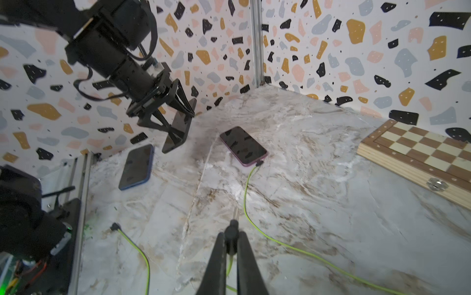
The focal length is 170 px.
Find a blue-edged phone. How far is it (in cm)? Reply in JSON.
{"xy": [136, 167], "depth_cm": 44.2}
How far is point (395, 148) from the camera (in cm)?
31.8
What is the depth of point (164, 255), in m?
0.27
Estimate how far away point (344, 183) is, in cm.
31.4
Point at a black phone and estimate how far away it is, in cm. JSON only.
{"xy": [178, 127], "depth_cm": 38.8}
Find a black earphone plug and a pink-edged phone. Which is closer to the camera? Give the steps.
Black earphone plug: pixel (233, 227), depth ≈ 9.7 cm
Pink-edged phone: pixel (243, 145), depth ≈ 43.5 cm
Comparison: 9.7 < 43.5
Answer: black earphone plug
